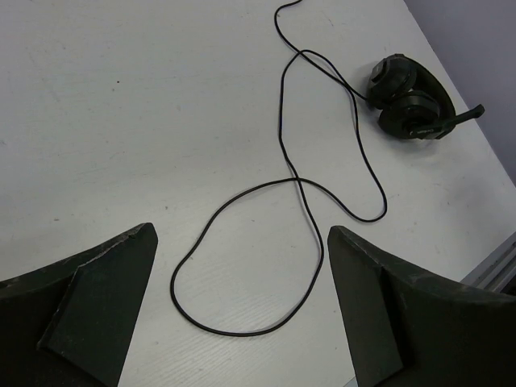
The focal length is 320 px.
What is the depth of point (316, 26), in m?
0.520
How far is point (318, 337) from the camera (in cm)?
33.9
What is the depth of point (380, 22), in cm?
61.5
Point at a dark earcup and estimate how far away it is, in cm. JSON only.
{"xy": [414, 109], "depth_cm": 45.4}
